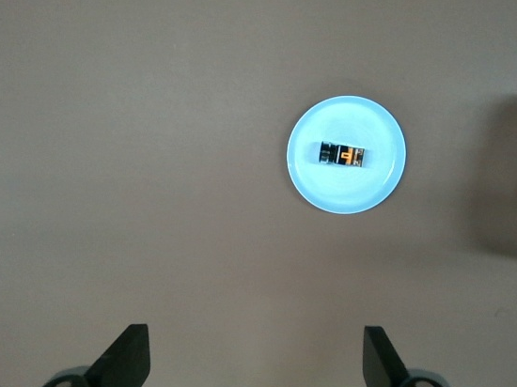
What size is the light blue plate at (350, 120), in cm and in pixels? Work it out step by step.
Actual span ≈ 18.5 cm
Opposite edges: (304, 197), (388, 112)
Span in the image = √((388 - 304)² + (197 - 112)²) = 120 px
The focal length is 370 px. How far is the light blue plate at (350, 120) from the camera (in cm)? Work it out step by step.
Distance = focal length · actual span / span in the image = 370 · 18.5 / 120 = 57.0 cm
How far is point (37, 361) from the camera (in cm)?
72.0
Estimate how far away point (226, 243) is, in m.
0.64
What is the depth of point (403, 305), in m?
0.63
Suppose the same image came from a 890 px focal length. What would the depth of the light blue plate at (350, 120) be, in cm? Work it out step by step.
Distance = focal length · actual span / span in the image = 890 · 18.5 / 120 = 137.2 cm
